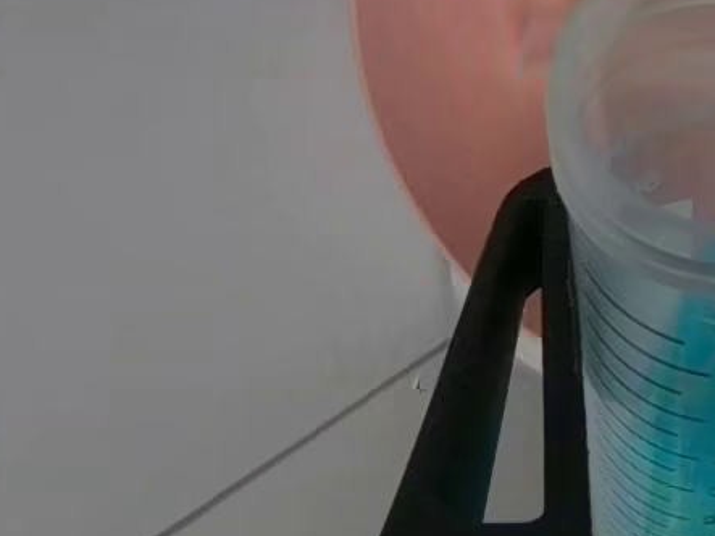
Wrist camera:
Which would the camera see as farther away: point (100, 520) or point (452, 63)? point (100, 520)
Point (297, 278) — depth? A rough figure will do. 40 cm
Give me the depth of point (89, 25). A rough figure will do. 32 cm
Give me the range from the camera to point (91, 501). A rough figure will do. 38 cm
Would point (157, 221) be more than 20 cm from the camera in this shot? Reply YES or NO. YES
Tell me the distance from the viewpoint to point (325, 389). A rough figure will do. 43 cm
From point (91, 501), how far is point (452, 63)? A rough figure will do. 19 cm
